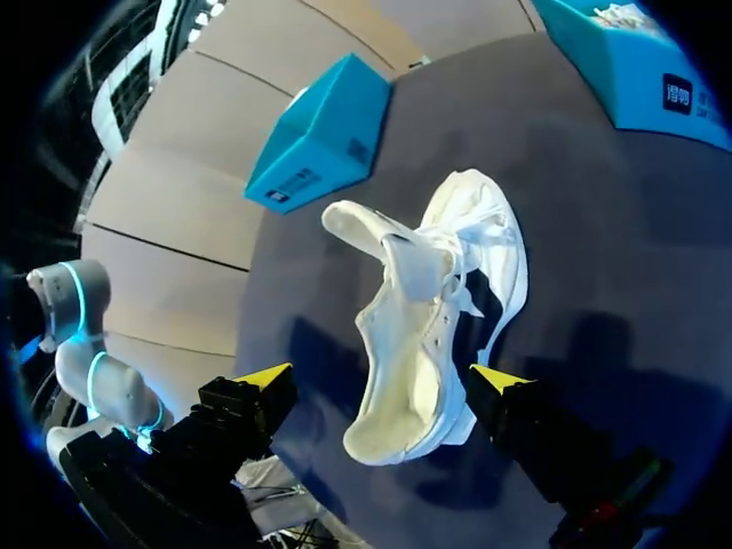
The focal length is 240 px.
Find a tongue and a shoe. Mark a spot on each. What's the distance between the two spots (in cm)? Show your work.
Tongue: at (415, 263), depth: about 11.9 cm
Shoe: at (453, 288), depth: about 15.9 cm
Difference across the image: about 3.5 cm
Depth difference = 15.9 - 11.9 = 4.0 cm
Straight-line distance = sqrt(difference across the image^2 + depth difference^2) = sqrt(3.5^2 + 4.0^2) = 5.3 cm
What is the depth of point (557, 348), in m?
0.170
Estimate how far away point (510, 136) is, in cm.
23.7
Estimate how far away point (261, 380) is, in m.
0.082
